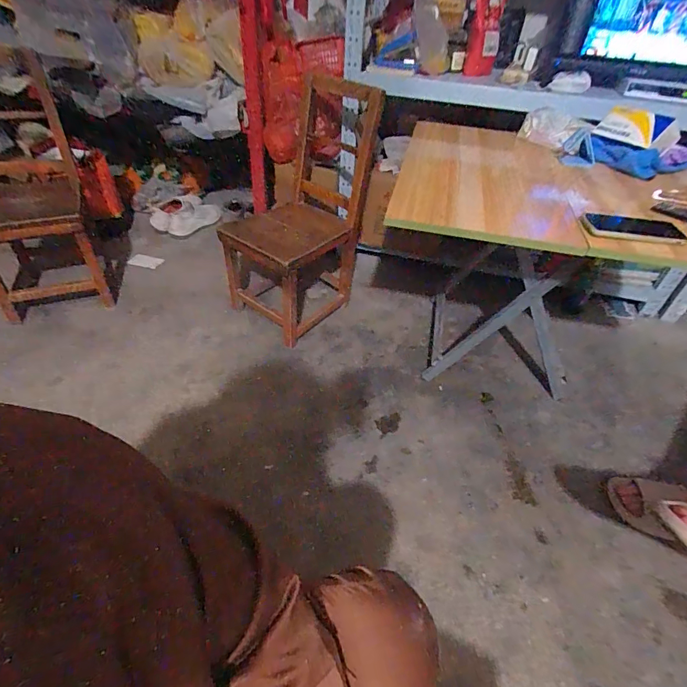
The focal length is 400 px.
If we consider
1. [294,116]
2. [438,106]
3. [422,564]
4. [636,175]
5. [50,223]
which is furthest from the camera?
[294,116]

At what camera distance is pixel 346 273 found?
1.334 meters

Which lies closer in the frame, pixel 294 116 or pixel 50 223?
pixel 50 223

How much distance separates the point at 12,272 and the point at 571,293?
1.911 metres

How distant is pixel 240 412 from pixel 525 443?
72.9cm

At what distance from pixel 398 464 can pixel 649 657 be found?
1.768ft

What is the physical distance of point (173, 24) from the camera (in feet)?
3.736

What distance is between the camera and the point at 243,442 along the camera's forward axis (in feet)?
3.246

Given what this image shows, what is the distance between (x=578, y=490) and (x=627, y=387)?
0.406 metres

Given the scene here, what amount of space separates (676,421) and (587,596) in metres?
0.564

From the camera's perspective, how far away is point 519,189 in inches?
42.68

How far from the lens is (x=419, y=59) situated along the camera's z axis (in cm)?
114.4

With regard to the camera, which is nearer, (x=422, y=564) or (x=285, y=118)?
(x=422, y=564)

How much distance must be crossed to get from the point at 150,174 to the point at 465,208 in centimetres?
147.6

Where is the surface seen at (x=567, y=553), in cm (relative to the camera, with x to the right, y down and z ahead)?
(45.2, 42.4, 81.0)

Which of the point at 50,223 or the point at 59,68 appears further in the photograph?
the point at 59,68

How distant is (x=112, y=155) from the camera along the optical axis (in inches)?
68.87

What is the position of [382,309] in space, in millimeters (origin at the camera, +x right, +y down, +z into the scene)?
(134, -119, 1394)

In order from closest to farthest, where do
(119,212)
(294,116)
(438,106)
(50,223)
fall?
(50,223), (438,106), (294,116), (119,212)

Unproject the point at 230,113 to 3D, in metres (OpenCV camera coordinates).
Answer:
(-0.348, -0.709, 1.238)

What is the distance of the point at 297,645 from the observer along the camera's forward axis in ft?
0.922

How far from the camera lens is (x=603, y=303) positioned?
54.16 inches

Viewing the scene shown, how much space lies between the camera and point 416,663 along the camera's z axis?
12.67 inches
